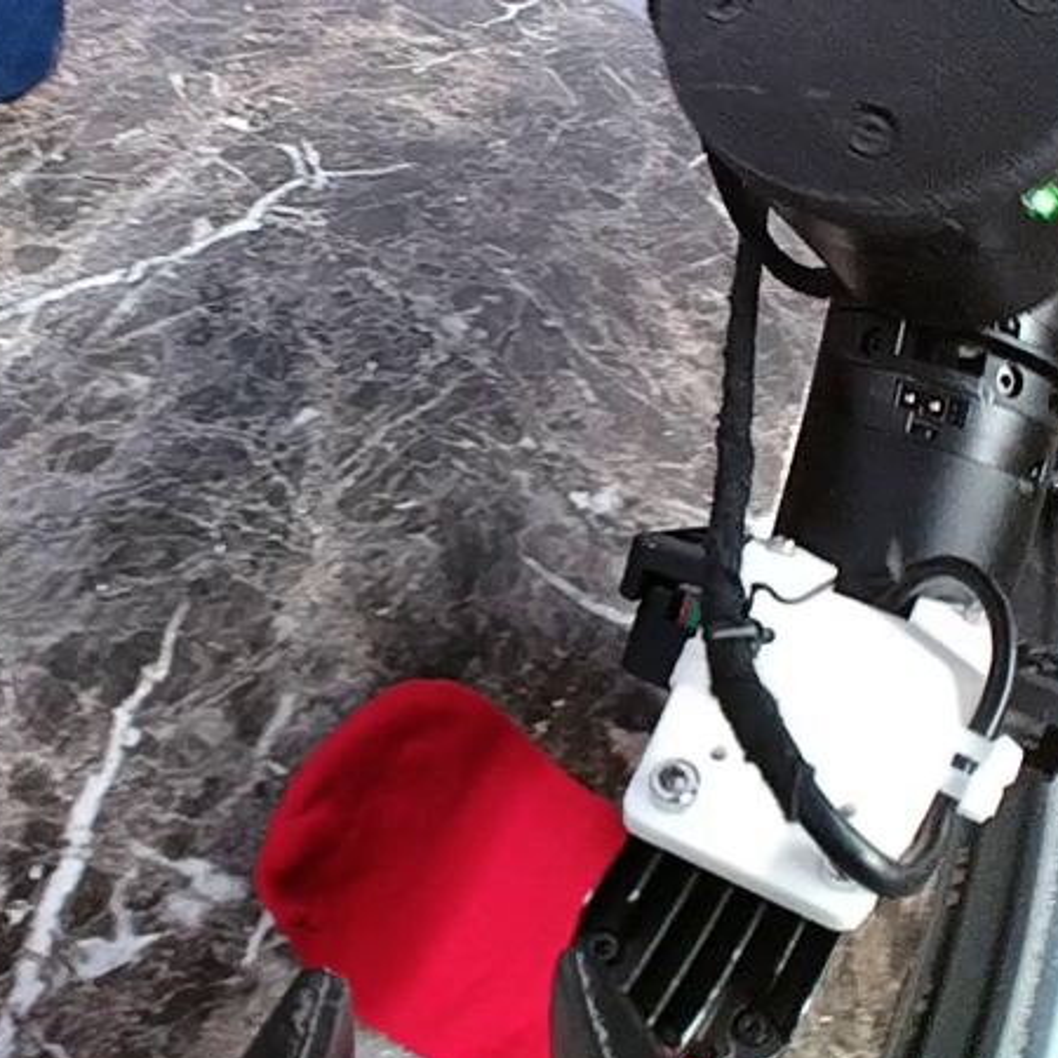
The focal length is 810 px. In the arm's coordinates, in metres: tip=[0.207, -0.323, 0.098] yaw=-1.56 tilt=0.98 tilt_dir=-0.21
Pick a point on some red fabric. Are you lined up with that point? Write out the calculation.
Red fabric: pixel (436, 856)
Going straight down, the gripper lands at: (327, 989)
Offset right in the image ≈ 0.024 m
Offset up in the image ≈ 0.032 m
Image right, in the arm's axes = (cos(yaw), sin(yaw)) = (cos(-1.56), sin(-1.56)) = (0.011, -1.000)
Image up, in the arm's axes = (-sin(yaw), cos(yaw)) = (1.000, 0.011)
Move = offset right · image right + offset up · image up = 0.024 · (0.011, -1.000) + 0.032 · (1.000, 0.011) = (0.032, -0.024) m
Target = tip + move = (0.207, -0.323) + (0.032, -0.024) = (0.239, -0.347) m
Length of the move = √(0.032² + (-0.024)²) = 0.040 m
Lined up (within 0.02 m)? 0.040 ≥ 0.02, so no
